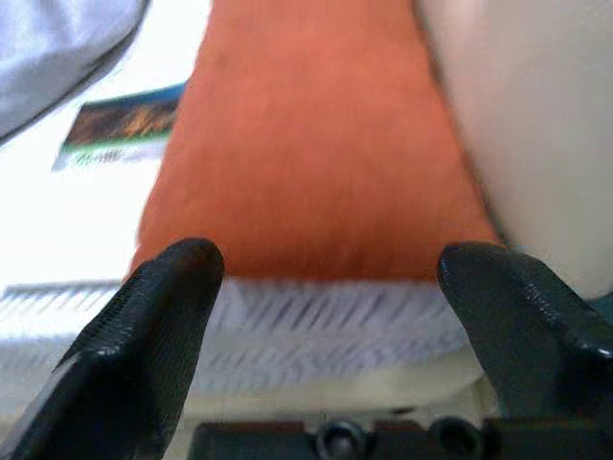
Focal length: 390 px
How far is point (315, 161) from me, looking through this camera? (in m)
0.222 meters
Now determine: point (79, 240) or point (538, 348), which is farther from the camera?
Point (79, 240)
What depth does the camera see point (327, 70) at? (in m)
0.255 meters
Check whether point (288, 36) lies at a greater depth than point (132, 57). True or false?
False
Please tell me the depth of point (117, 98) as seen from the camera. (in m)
0.472 meters
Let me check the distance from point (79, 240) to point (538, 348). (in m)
0.388 meters
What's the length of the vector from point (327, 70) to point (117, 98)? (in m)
0.331 meters
